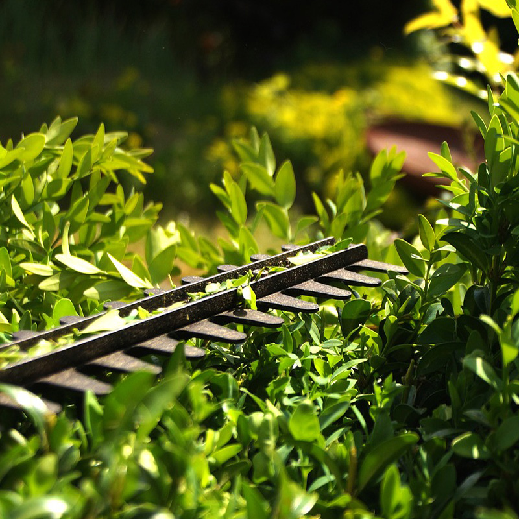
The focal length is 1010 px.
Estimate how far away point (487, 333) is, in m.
0.390
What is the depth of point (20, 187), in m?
0.490
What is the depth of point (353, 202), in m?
0.528
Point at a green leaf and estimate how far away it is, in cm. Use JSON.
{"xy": [384, 457], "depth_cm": 33.3}
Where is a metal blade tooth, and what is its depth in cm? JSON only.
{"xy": [164, 347], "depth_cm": 36.4}
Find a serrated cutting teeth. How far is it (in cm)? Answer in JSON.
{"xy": [74, 382], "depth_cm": 33.9}
